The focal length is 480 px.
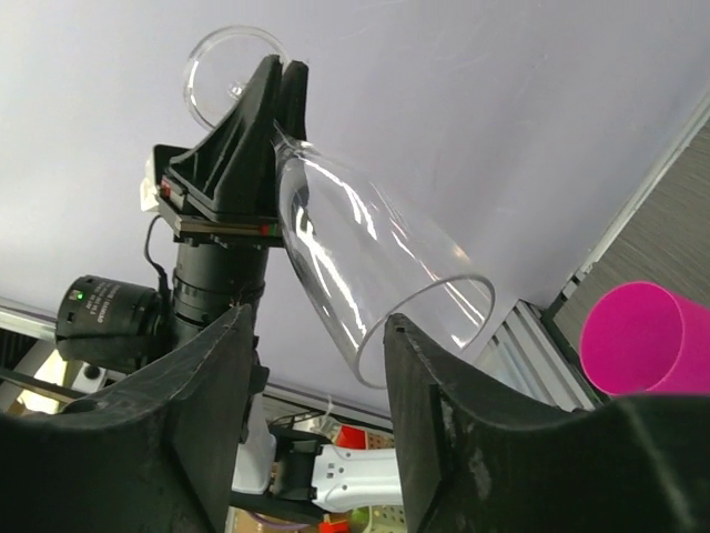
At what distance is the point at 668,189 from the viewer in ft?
1.848

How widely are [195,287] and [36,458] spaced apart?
25.3cm

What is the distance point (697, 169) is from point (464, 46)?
28.8cm

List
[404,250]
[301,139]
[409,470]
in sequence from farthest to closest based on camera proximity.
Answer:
[301,139] → [404,250] → [409,470]

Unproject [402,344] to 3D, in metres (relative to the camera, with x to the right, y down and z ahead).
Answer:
(0.011, 0.019, 0.118)

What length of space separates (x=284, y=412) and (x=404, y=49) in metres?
0.570

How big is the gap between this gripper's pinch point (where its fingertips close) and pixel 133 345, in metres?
0.185

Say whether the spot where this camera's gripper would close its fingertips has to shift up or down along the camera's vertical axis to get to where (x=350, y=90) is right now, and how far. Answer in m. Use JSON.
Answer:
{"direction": "up", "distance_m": 0.231}

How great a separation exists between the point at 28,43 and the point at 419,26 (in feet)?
1.475

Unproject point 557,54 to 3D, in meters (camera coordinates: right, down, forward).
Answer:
(0.241, -0.253, 0.586)

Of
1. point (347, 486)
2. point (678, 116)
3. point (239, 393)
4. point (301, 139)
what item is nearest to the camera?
point (239, 393)

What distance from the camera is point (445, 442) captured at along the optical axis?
0.076 metres

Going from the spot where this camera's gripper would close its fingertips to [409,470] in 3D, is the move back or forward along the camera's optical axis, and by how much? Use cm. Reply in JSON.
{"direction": "back", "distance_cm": 4.3}

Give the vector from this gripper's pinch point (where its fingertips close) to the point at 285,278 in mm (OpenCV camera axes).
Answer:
(-90, 0, 551)

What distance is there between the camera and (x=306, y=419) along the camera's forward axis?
0.788 meters

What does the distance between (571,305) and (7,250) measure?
2.552 ft

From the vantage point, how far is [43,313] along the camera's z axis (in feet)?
2.261

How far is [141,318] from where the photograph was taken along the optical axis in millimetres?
286

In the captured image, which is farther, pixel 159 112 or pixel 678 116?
pixel 678 116

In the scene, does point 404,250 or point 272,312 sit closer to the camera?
point 404,250

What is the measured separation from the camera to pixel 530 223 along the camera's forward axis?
0.693m

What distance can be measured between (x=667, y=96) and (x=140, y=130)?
661 millimetres

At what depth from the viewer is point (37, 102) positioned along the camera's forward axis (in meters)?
0.553

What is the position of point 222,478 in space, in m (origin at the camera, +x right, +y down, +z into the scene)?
(-0.031, 0.049, 0.108)

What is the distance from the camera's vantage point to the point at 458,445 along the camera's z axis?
0.069 meters

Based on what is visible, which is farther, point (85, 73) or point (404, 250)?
point (85, 73)

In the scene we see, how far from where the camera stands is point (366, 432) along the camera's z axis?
830 mm
